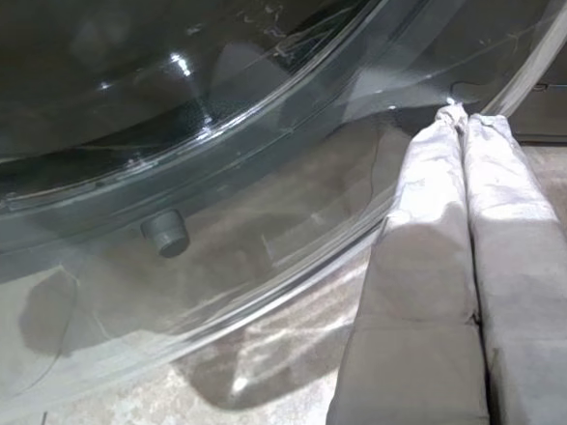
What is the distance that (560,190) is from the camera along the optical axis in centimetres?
70.4

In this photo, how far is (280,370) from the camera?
694 mm

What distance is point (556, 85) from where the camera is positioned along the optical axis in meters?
0.597

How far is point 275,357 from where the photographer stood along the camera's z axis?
0.699m

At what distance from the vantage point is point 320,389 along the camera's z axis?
2.225 ft

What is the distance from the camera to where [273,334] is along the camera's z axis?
2.323ft

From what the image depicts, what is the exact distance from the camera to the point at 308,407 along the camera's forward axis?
674 millimetres

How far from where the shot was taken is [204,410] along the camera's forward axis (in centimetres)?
69.3
